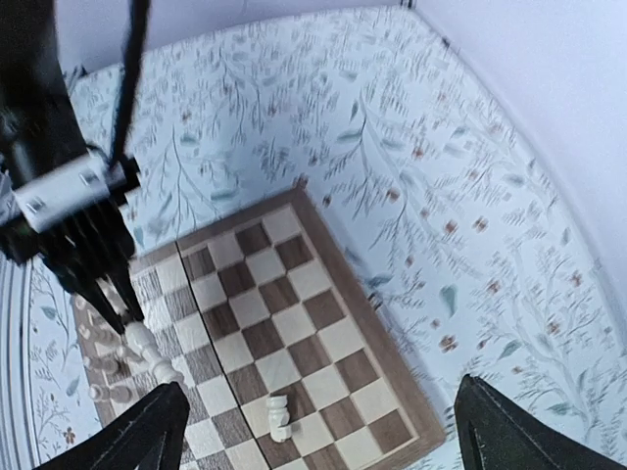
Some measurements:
Right now, the small pawn at [119, 394] is 24.6 cm from the gripper tips.
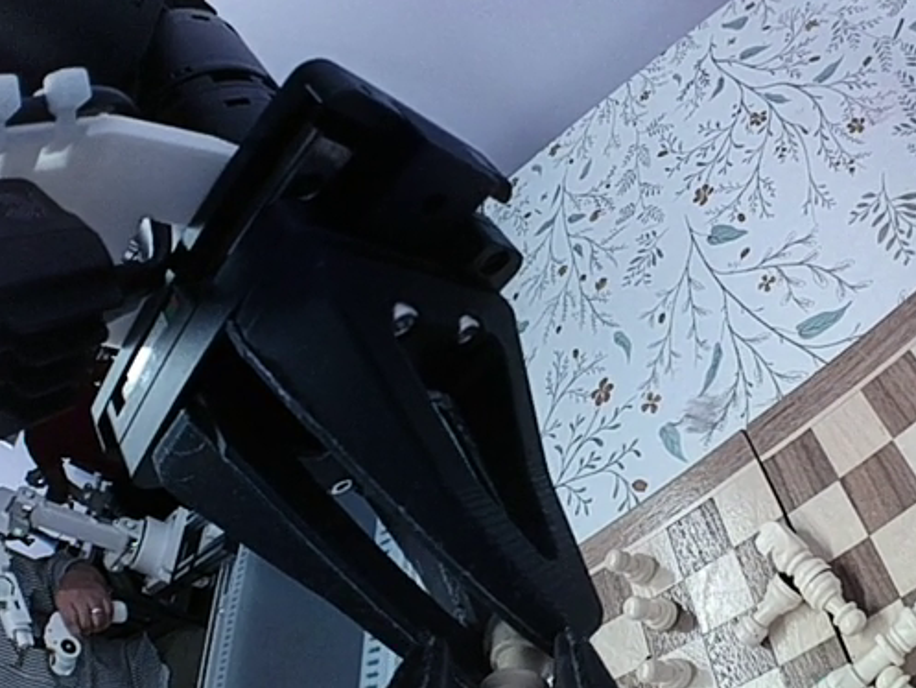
Right now, the pawn at [657, 615] is 20.1 cm from the gripper tips.
